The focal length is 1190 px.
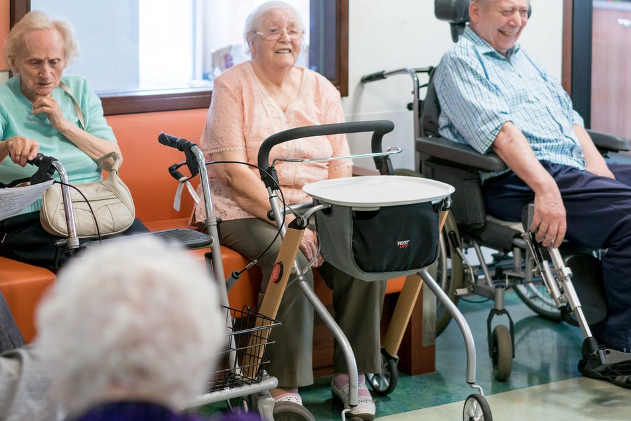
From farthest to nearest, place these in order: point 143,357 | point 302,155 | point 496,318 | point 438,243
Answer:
1. point 496,318
2. point 302,155
3. point 438,243
4. point 143,357

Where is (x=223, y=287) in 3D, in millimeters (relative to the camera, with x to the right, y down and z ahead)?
(-266, 224, 3443)

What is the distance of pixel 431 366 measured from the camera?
437cm

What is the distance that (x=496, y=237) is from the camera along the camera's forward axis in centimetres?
436

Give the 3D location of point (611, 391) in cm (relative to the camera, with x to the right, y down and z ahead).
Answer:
(101, 62, 413)

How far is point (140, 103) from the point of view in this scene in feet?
14.5

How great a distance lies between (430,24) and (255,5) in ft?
2.54

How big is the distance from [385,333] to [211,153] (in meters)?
0.88

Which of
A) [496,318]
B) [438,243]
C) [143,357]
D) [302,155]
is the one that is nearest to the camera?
[143,357]

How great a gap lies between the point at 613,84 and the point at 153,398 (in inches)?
253

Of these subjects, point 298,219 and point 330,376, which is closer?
point 298,219

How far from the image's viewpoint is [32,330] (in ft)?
11.6

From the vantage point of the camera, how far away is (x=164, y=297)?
1.35 meters

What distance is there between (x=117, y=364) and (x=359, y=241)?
6.77ft

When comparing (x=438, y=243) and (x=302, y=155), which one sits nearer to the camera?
(x=438, y=243)

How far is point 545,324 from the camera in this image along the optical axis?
495 centimetres

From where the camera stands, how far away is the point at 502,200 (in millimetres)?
4378

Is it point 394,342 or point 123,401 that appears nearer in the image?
point 123,401

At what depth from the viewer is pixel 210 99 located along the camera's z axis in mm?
4643

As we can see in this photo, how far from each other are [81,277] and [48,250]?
232 cm

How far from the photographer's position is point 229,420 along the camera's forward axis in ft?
4.55

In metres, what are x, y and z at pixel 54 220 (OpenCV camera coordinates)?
(-0.77, 0.03, 3.50)

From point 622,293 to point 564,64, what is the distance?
183cm
